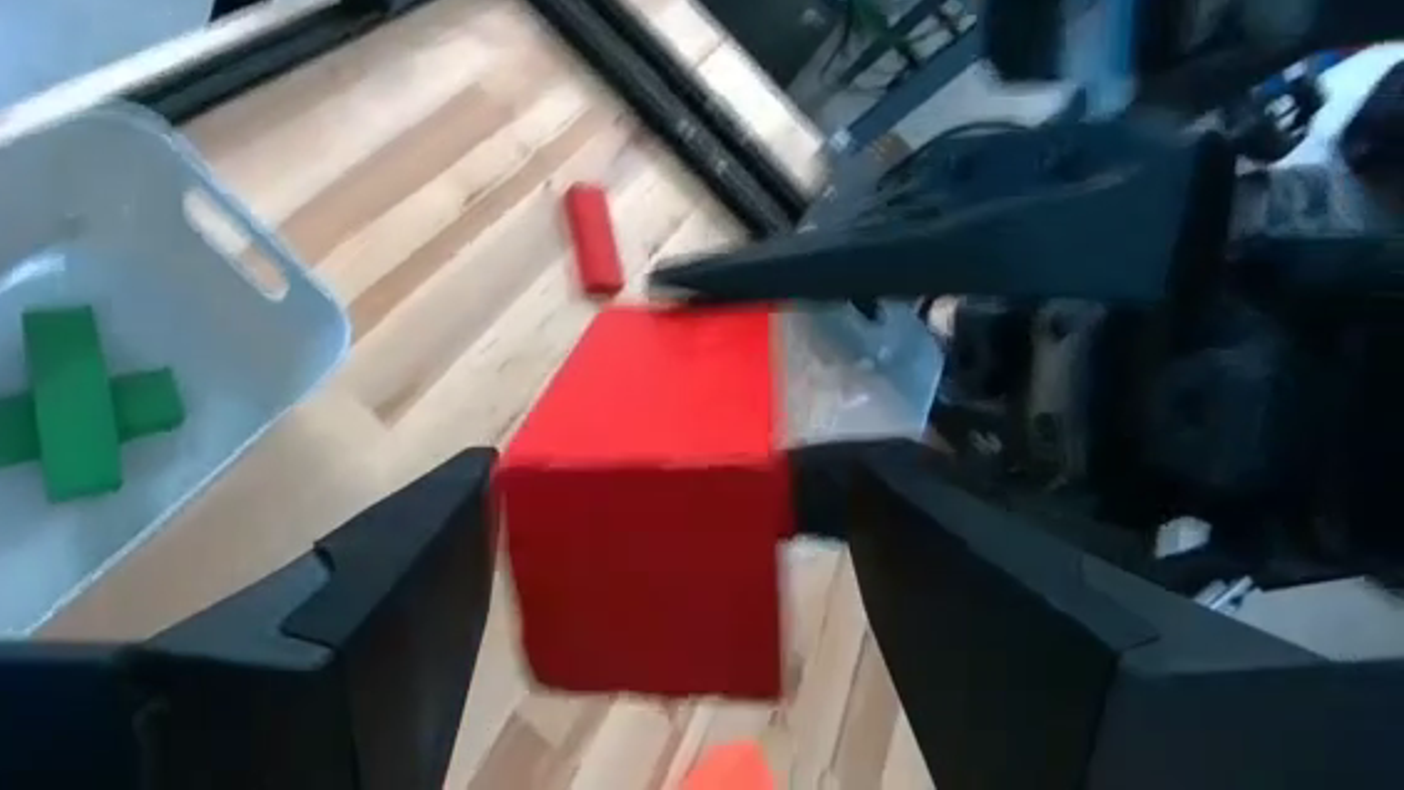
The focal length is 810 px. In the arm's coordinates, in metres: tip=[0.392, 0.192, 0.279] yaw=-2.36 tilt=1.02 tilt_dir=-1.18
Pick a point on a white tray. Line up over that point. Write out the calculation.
White tray: at (48, 222)
Going straight down, the gripper lands at: (264, 726)
Gap right in the image: about -0.134 m
Gap up in the image: about 0.184 m
Image right, in the arm's axes = (cos(yaw), sin(yaw)) = (cos(-2.36), sin(-2.36)) = (-0.710, -0.704)
Image up, in the arm's axes = (-sin(yaw), cos(yaw)) = (0.704, -0.710)
Move = gap right * image right + gap up * image up = -0.134 * (-0.710, -0.704) + 0.184 * (0.704, -0.710) = (0.225, -0.036) m
New position = tip + move = (0.392, 0.192) + (0.225, -0.036) = (0.617, 0.156) m
Length of the move = sqrt(0.225^2 + (-0.036)^2) = 0.228 m
Lined up already (within 0.02 m)? 0.228 >= 0.02, so no
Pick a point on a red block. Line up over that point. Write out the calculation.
Red block: at (644, 480)
Going straight down, the gripper lands at: (264, 726)
Gap right in the image: about -0.021 m (measured in the arm's xy plane; from this camera angle, the point appears right of the landing spot)
Gap up in the image: about -0.010 m (measured in the arm's xy plane; from this camera angle, the point appears above the landing spot)
Image right, in the arm's axes = (cos(yaw), sin(yaw)) = (cos(-2.36), sin(-2.36)) = (-0.710, -0.704)
Image up, in the arm's axes = (-sin(yaw), cos(yaw)) = (0.704, -0.710)
Move = gap right * image right + gap up * image up = -0.021 * (-0.710, -0.704) + (-0.010) * (0.704, -0.710) = (0.008, 0.022) m
New position = tip + move = (0.392, 0.192) + (0.008, 0.022) = (0.400, 0.214) m
Length of the move = sqrt(0.008^2 + 0.022^2) = 0.023 m
Lined up already (within 0.02 m)? 0.023 >= 0.02, so no
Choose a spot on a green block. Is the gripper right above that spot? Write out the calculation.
Green block: at (70, 383)
Going straight down, the gripper lands at: (264, 726)
Gap right in the image: about -0.103 m
Gap up in the image: about 0.112 m
Image right, in the arm's axes = (cos(yaw), sin(yaw)) = (cos(-2.36), sin(-2.36)) = (-0.710, -0.704)
Image up, in the arm's axes = (-sin(yaw), cos(yaw)) = (0.704, -0.710)
Move = gap right * image right + gap up * image up = -0.103 * (-0.710, -0.704) + 0.112 * (0.704, -0.710) = (0.152, -0.007) m
New position = tip + move = (0.392, 0.192) + (0.152, -0.007) = (0.544, 0.185) m
Length of the move = sqrt(0.152^2 + (-0.007)^2) = 0.152 m
Lined up (within 0.02 m)? 0.152 >= 0.02, so no
